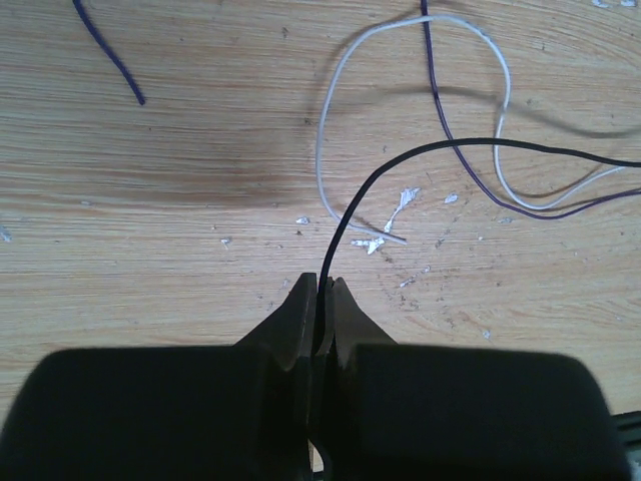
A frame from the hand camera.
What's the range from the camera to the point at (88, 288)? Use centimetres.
17.0

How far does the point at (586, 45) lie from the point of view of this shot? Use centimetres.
17.3

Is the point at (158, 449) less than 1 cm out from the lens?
nope

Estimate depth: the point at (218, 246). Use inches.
6.9

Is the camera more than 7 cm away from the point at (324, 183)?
yep

